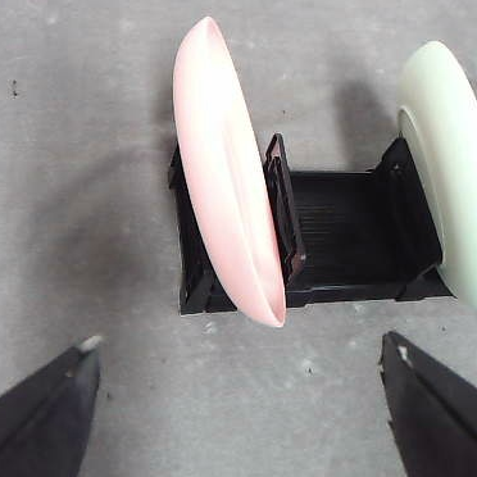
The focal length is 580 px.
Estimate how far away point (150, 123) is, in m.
0.499
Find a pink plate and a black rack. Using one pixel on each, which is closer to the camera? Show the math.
Pink plate: pixel (216, 136), depth ≈ 28.8 cm
Black rack: pixel (355, 232), depth ≈ 49.2 cm
Depths: 28.8 < 49.2
Closer to the camera: pink plate
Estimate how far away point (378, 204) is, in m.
0.507
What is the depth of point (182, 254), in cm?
44.8
